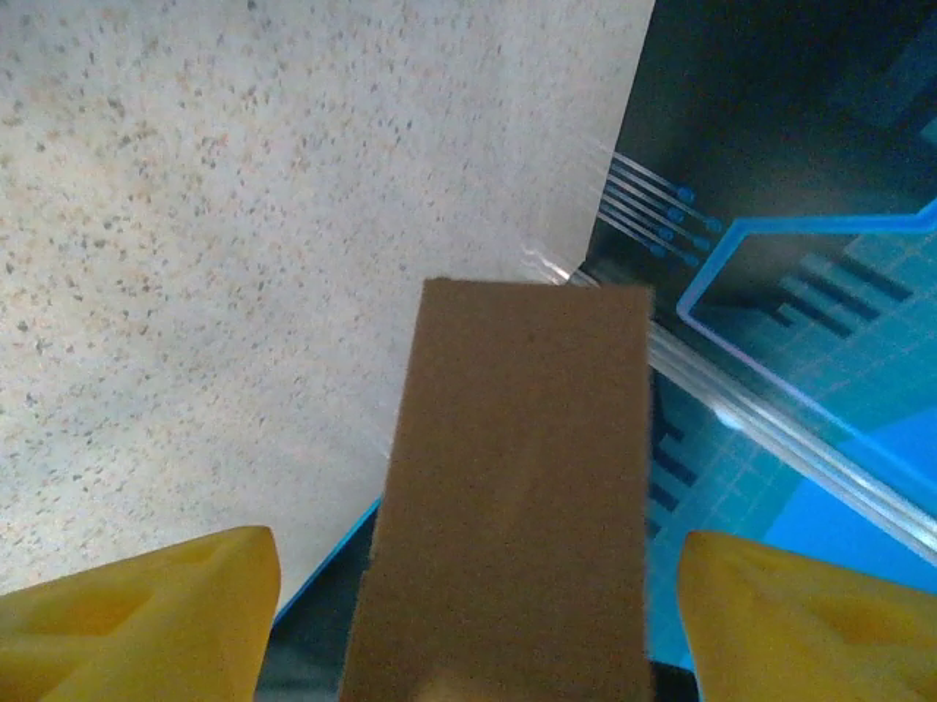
### how do i move the hand so it points straight at the paper box near (514, 497), left/right and up/down
Answer in a sentence.
Shift it 6 mm to the right and 13 mm up.

### What depth does the camera see the paper box near (514, 497) at? Tell me briefly.
Estimated at 87 mm.

